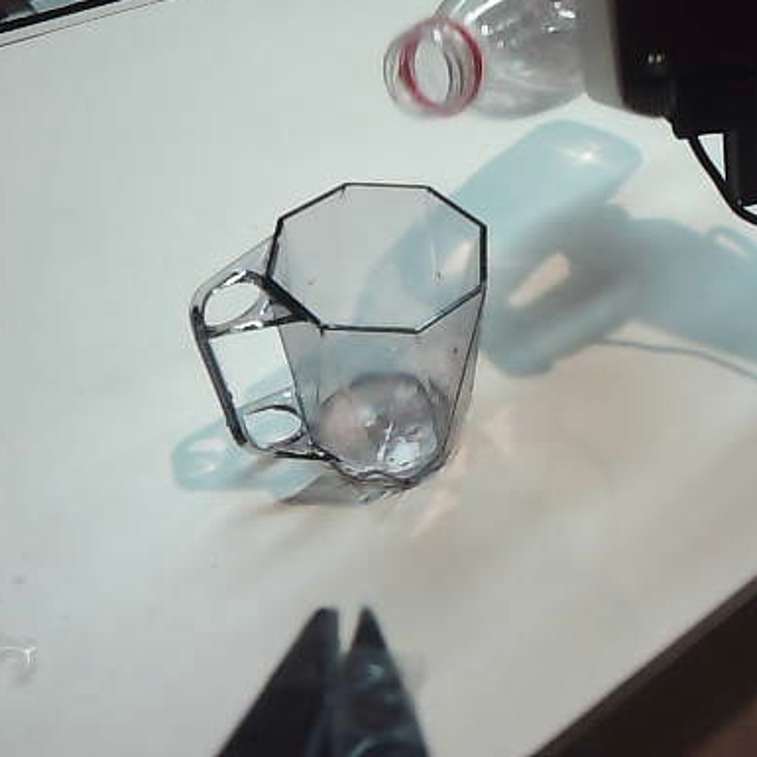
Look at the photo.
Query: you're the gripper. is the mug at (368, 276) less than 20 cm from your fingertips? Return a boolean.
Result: false
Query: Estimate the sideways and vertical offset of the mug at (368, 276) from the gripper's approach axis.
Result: left 1.8 cm, down 8.9 cm
